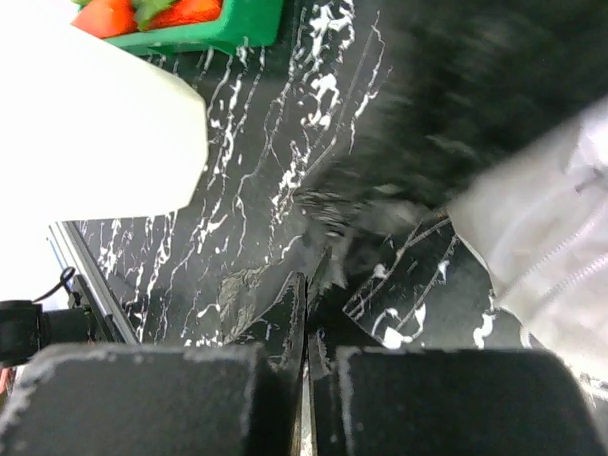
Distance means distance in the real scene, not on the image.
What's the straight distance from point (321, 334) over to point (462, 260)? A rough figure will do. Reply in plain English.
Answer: That's roughly 17 cm.
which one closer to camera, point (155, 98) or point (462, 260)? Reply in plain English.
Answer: Looks like point (462, 260).
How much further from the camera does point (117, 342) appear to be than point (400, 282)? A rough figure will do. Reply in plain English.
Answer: 31 cm farther.
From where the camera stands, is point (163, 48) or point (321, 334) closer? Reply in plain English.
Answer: Closer: point (321, 334)
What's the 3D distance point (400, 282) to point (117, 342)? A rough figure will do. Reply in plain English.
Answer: I get 47 cm.
